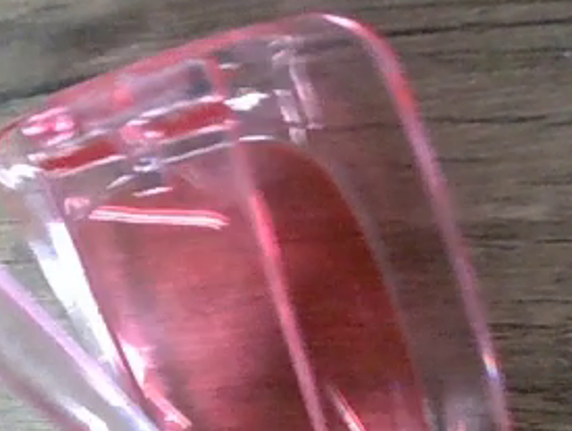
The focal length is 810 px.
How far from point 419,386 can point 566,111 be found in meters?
0.03

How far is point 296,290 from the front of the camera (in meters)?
0.09

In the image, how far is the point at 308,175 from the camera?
85mm

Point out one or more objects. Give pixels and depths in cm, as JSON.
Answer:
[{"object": "pink sunglasses", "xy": [261, 319], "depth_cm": 9.3}]

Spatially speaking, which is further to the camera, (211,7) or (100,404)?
(100,404)

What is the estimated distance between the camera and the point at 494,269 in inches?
3.38

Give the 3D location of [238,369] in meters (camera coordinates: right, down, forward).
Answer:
(-0.006, 0.018, 0.096)

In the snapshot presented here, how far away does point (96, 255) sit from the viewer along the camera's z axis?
0.10 metres

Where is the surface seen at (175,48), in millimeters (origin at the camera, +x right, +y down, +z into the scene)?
(-11, -17, 86)

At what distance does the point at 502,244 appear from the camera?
0.278ft

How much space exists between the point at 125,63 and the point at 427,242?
0.04 metres

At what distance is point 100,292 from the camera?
0.323 feet

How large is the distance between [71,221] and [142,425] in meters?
0.03

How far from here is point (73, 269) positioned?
0.10 m

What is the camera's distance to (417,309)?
0.09 m
